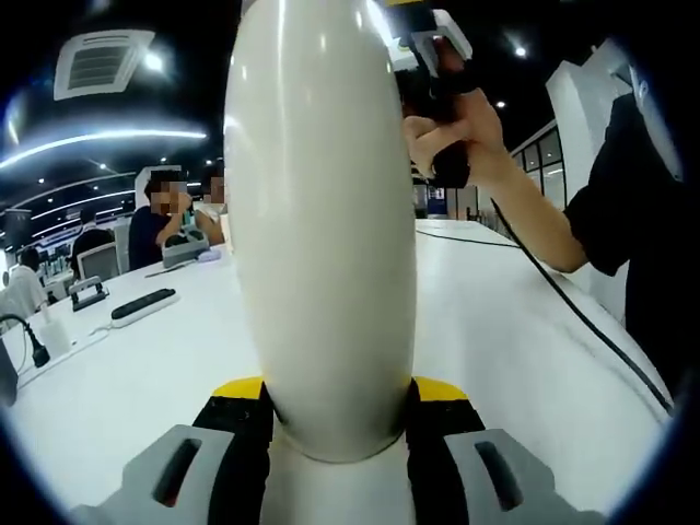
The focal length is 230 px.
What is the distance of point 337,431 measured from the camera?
2.78 inches

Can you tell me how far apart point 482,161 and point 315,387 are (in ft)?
0.677

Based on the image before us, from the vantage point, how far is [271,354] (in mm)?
69

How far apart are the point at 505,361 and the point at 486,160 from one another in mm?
164

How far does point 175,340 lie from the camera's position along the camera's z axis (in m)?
0.177

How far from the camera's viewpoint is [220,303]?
270 mm

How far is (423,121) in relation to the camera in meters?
0.141

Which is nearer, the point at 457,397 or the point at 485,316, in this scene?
the point at 457,397

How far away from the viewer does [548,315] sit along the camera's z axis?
0.166 metres

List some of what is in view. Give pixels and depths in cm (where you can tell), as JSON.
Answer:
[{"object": "table", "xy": [515, 361], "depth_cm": 12.1}, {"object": "water cup", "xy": [319, 220]}]

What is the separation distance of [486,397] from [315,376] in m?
0.102

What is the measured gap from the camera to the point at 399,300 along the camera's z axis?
0.070 metres

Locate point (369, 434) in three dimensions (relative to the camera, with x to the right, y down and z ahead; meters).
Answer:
(0.007, 0.064, 0.074)

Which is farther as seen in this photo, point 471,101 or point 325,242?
point 471,101

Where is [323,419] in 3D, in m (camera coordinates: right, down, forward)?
(-0.010, 0.053, 0.070)

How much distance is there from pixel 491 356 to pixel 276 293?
0.151 meters

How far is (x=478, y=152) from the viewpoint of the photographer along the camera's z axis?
0.158 meters

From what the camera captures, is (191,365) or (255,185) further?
(191,365)
